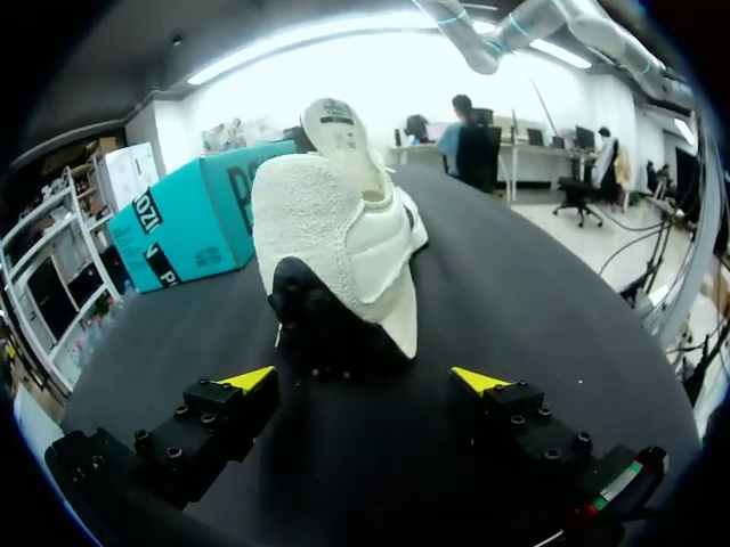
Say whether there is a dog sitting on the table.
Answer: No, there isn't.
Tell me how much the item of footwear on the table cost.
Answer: I can't tell its price from a photo.
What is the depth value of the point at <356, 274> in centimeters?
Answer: 11
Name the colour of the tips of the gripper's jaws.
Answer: The tips of the jaws are yellow.
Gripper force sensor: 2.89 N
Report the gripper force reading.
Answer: 2.89 N
